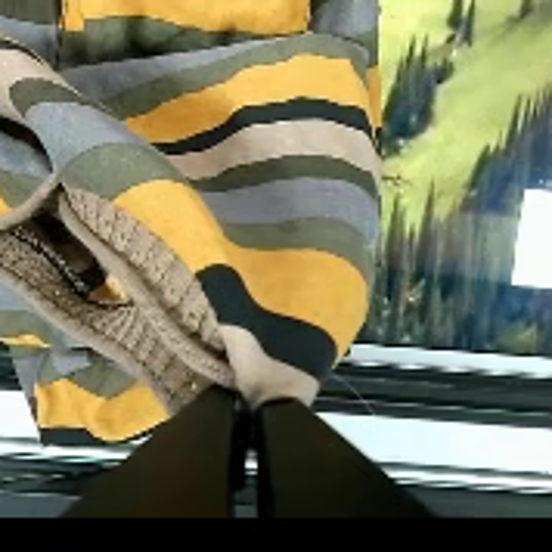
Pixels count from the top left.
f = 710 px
The spot at (x=379, y=445) — depth? (in centimetres) -> Approximately 43.5 centimeters
What's the camera-distance offset of the spot at (x=17, y=417) beyond the spot at (x=265, y=429)? (in centimetres) -> Approximately 27.9 centimeters
Please identify which of the spot at (x=13, y=20) and the spot at (x=404, y=379) is nearest the camera. -> The spot at (x=13, y=20)
If I'm looking through this camera, how far away is the spot at (x=333, y=435)? (in centimetres) -> Approximately 12.6 centimeters
